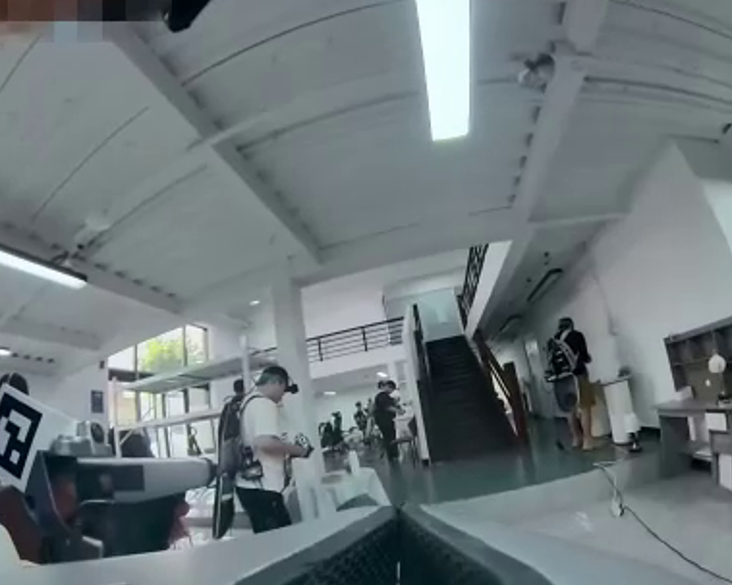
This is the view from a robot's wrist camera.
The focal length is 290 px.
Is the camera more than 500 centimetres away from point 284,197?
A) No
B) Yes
A) No
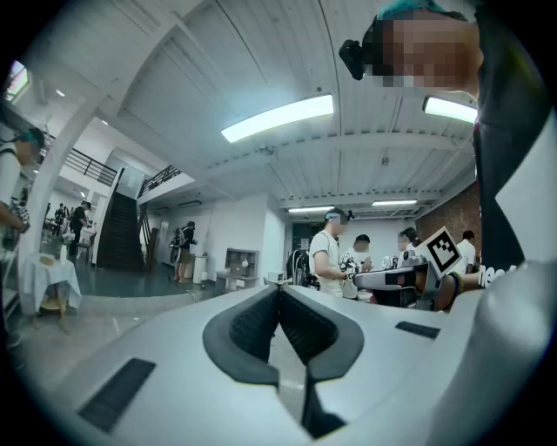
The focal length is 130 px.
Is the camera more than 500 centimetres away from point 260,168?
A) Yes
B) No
B) No
